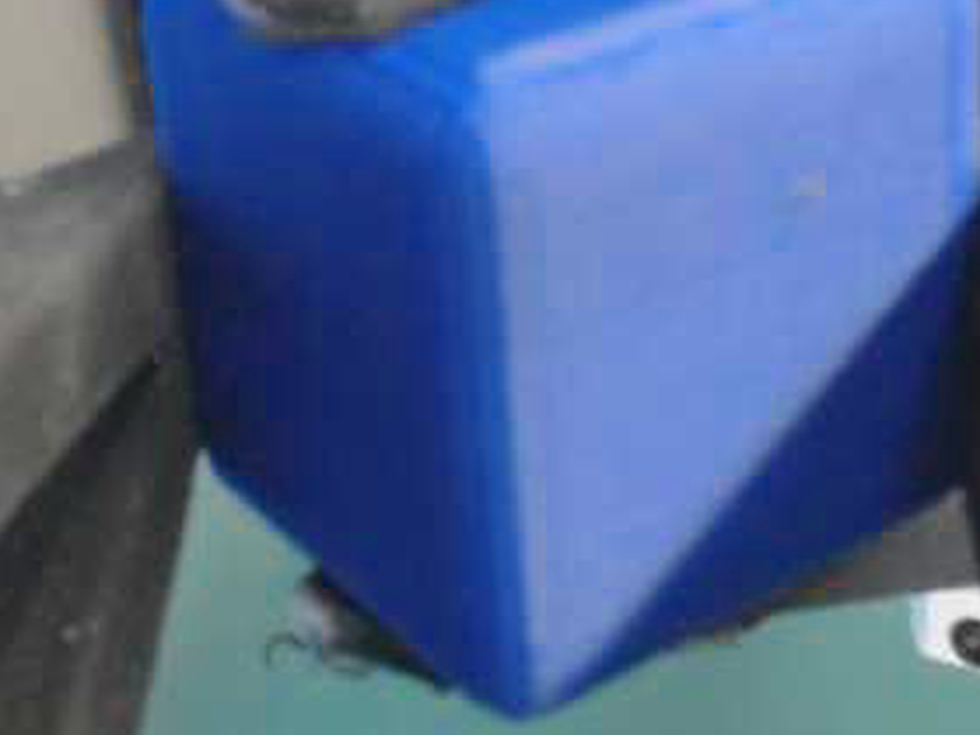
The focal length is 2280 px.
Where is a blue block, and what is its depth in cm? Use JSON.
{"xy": [575, 274], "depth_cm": 11.1}
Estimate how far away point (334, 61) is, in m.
0.13
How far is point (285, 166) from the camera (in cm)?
12.9
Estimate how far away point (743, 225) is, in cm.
11.6
